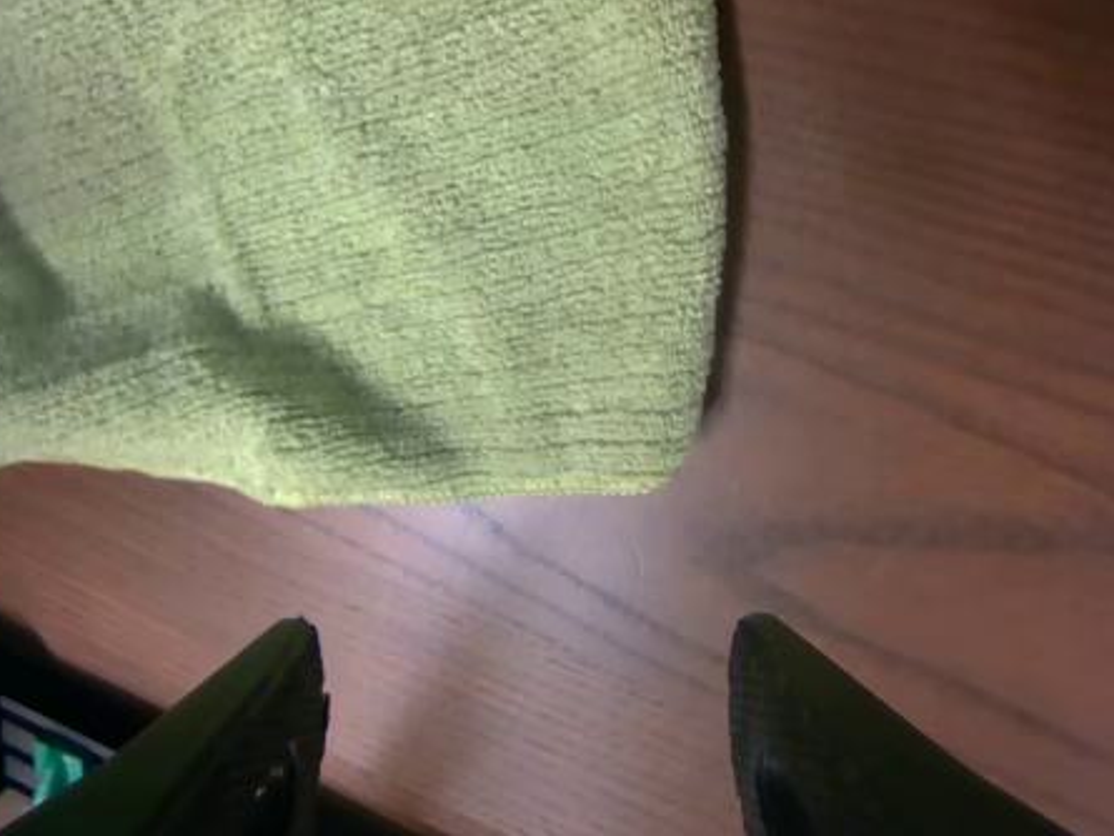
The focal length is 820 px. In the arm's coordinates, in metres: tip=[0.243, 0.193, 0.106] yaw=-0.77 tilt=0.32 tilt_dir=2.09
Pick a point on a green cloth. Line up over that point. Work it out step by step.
Green cloth: pixel (276, 188)
Spot straight below the gripper: (658, 381)
Error right in the image: about -0.104 m
Error up in the image: about 0.041 m
Image right, in the arm's axes = (cos(yaw), sin(yaw)) = (cos(-0.77), sin(-0.77)) = (0.718, -0.696)
Image up, in the arm's axes = (-sin(yaw), cos(yaw)) = (0.696, 0.718)
Move = error right * image right + error up * image up = -0.104 * (0.718, -0.696) + 0.041 * (0.696, 0.718) = (-0.046, 0.102) m
Target = tip + move = (0.243, 0.193) + (-0.046, 0.102) = (0.197, 0.295) m
Length of the move = sqrt((-0.046)^2 + 0.102^2) = 0.112 m
Lined up before the move (within 0.02 m)? 0.112 >= 0.02, so no
